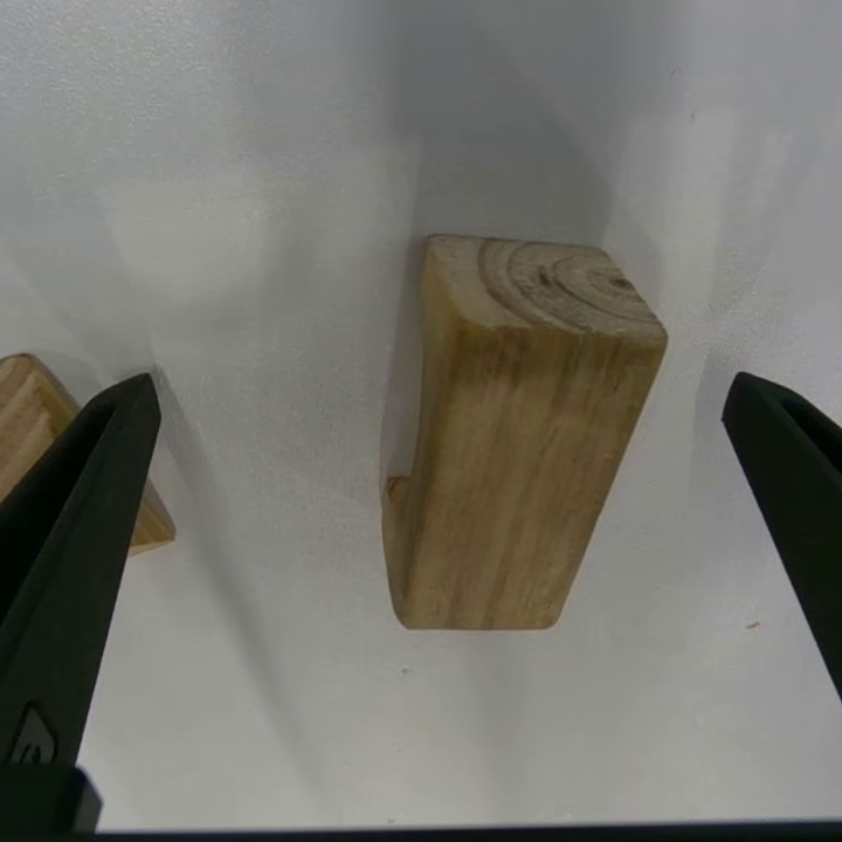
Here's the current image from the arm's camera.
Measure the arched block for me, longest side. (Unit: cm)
6.6 cm
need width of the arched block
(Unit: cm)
3.0 cm
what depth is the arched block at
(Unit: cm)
10.7 cm
